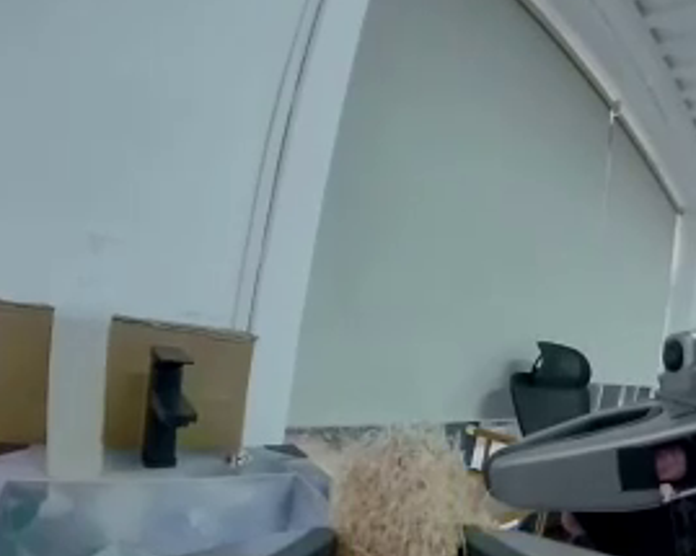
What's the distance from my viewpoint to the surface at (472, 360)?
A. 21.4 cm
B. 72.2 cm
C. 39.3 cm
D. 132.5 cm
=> D. 132.5 cm
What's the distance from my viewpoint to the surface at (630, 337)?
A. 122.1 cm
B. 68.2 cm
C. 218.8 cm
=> C. 218.8 cm
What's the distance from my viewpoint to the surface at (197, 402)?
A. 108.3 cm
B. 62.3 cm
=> B. 62.3 cm
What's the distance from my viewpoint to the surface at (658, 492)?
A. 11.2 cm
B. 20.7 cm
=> A. 11.2 cm
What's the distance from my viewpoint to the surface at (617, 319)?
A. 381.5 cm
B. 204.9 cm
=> B. 204.9 cm
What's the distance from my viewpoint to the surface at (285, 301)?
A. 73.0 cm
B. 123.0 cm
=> A. 73.0 cm
